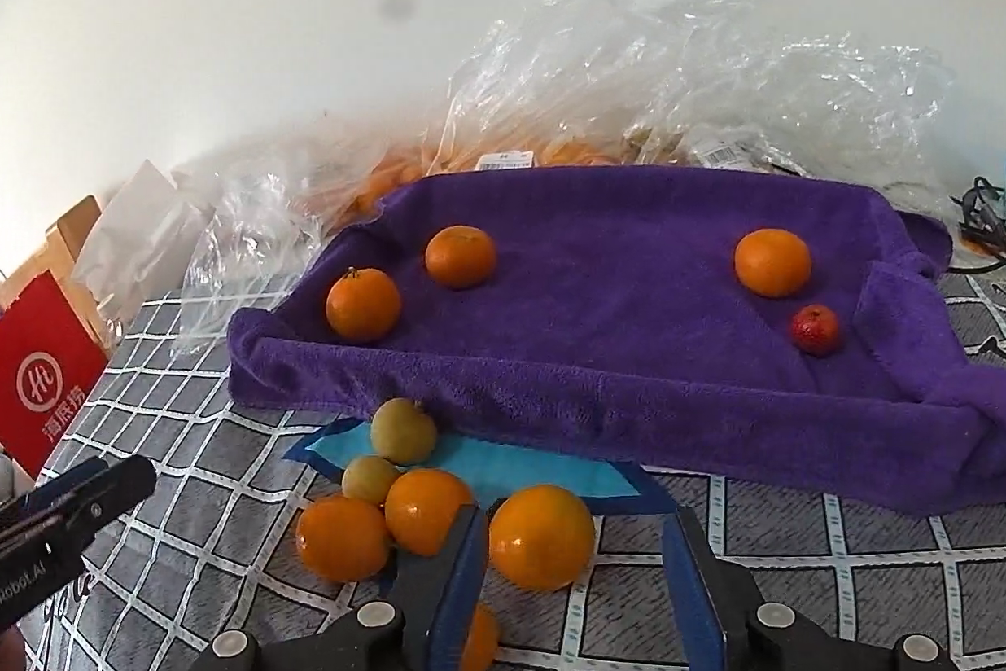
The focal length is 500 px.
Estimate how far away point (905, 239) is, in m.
0.221
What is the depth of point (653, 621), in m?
0.142
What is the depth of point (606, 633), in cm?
14.2
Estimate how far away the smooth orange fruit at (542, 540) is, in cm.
15.7
